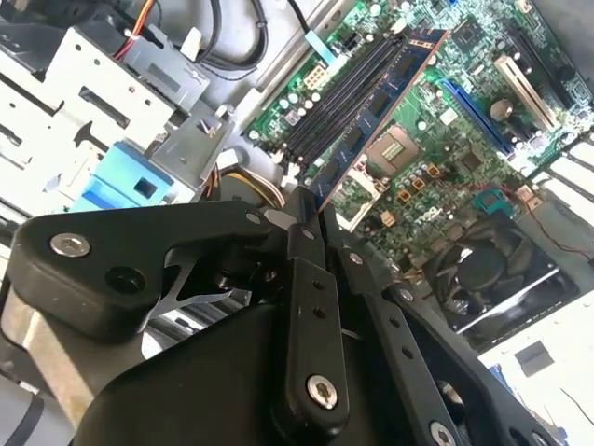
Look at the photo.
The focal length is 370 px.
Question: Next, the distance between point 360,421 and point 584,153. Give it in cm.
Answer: 39.4 cm

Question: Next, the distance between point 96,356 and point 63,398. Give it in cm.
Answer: 0.8 cm

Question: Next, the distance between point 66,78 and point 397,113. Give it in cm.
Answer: 26.6 cm

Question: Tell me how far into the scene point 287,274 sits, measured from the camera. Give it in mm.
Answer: 93 mm

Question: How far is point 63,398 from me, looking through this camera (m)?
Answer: 0.062 m

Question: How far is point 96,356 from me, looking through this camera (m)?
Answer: 0.064 m

